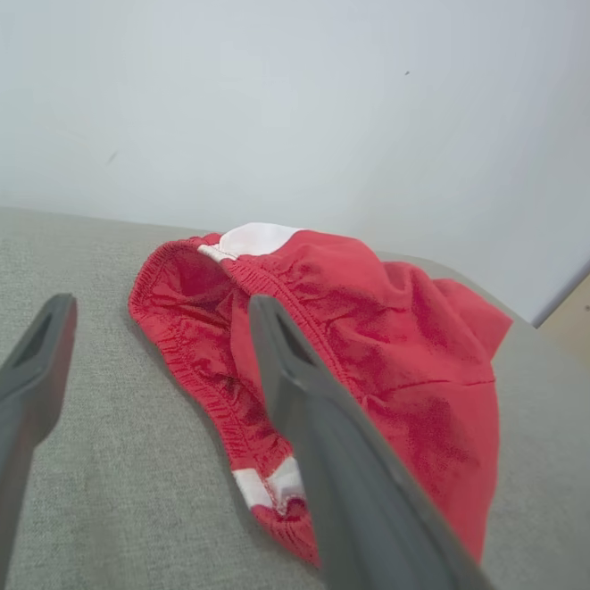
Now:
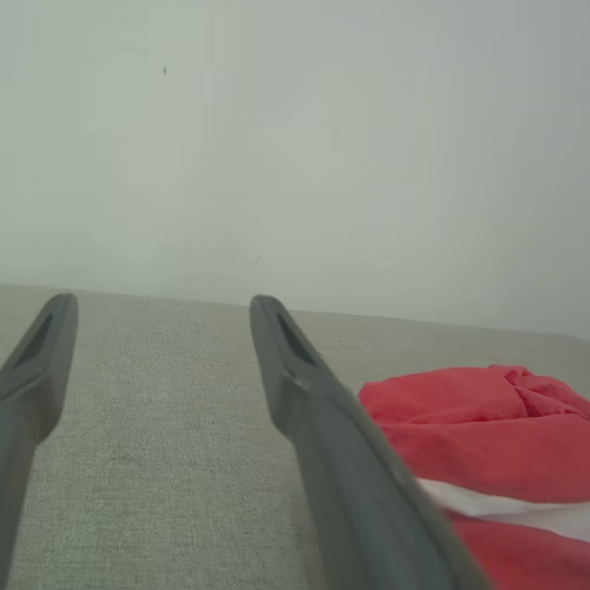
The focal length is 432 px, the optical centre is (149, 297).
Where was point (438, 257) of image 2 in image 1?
[304, 175]
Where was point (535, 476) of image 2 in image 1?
hidden
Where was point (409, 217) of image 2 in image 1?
[279, 125]
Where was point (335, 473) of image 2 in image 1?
on the gripper
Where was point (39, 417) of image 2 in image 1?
on the gripper
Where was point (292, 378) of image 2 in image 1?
on the gripper
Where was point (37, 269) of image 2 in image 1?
out of view
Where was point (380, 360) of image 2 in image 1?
hidden
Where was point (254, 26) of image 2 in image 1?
out of view
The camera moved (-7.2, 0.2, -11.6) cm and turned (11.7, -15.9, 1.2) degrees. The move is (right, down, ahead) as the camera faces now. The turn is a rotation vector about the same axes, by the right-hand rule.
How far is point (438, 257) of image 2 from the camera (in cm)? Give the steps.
In image 1: (304, 175)
Lens distortion: small
Corrected for the turn = (304, 175) rotated by (-11.7, 15.9, -1.2) degrees = (447, 251)
Disparity in x = 447 - 438 = 9 px, too small to triangulate
Depth by eye: about 70.6 cm
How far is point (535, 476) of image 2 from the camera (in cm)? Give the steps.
In image 1: hidden, so can't triangulate
Depth by eye: about 21.4 cm
